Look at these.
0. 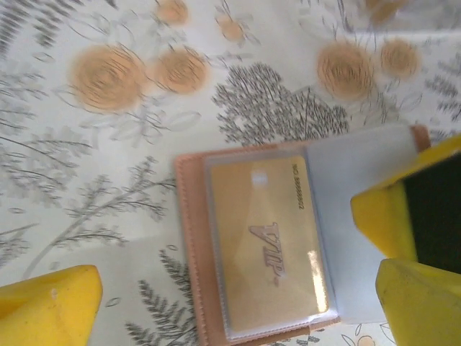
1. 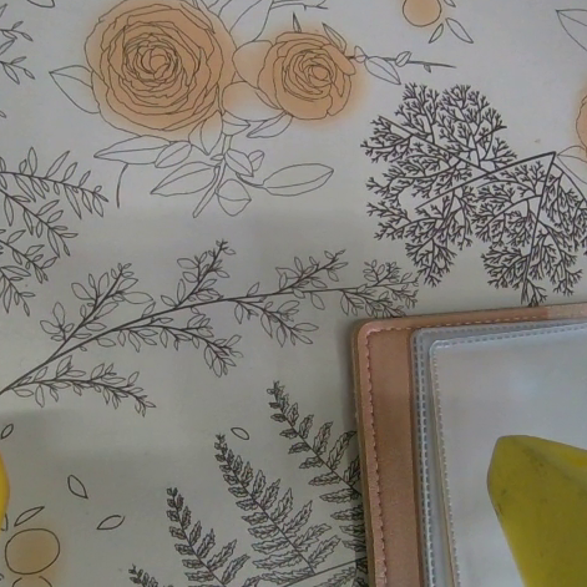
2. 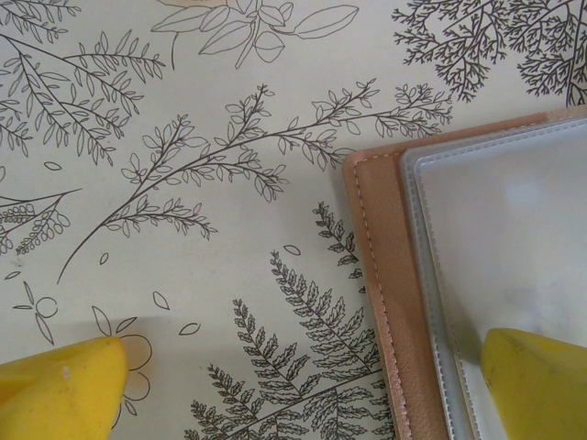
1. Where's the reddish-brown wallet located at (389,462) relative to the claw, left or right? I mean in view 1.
right
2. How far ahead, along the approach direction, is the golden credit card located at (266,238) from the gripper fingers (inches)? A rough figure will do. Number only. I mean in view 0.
2
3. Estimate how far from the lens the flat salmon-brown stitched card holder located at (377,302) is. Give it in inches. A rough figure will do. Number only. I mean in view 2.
4
